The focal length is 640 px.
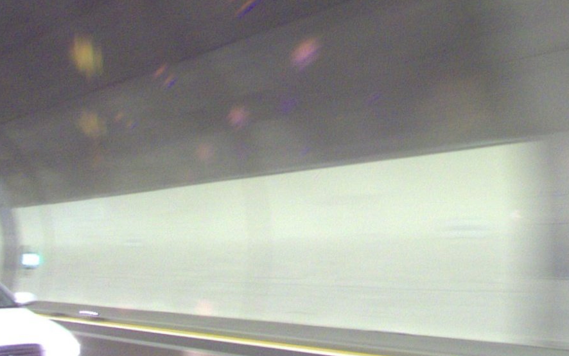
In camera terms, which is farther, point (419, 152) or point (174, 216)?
point (174, 216)

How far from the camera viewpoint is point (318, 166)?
40.5 ft

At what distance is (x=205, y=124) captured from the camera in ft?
46.1

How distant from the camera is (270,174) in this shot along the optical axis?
13.3 metres

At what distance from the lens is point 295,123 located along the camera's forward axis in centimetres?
1232

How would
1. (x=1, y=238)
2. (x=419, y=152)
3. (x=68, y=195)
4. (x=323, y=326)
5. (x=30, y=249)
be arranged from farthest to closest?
(x=1, y=238) > (x=30, y=249) > (x=68, y=195) > (x=323, y=326) > (x=419, y=152)

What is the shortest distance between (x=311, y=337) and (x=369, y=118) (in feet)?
12.4

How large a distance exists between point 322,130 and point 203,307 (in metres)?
5.24

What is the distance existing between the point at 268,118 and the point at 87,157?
7196 mm

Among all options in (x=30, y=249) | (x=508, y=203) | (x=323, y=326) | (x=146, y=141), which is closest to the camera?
(x=508, y=203)

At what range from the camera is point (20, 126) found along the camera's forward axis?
19.2 metres

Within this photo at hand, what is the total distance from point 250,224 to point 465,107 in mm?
5778

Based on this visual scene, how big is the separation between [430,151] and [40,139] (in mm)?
12540

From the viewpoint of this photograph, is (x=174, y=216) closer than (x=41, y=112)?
Yes

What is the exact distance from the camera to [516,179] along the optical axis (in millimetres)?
9527

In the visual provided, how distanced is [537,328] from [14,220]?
18807mm

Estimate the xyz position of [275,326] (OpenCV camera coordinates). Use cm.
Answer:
(-17, 275, 1206)

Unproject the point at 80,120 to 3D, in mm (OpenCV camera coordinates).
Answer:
(-5131, -1374, 16995)

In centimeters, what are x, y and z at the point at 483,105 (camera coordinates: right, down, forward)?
(305, -107, 969)

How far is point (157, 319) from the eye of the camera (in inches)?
562

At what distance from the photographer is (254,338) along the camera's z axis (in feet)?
37.0

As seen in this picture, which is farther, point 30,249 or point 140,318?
point 30,249

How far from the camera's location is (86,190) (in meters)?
18.7
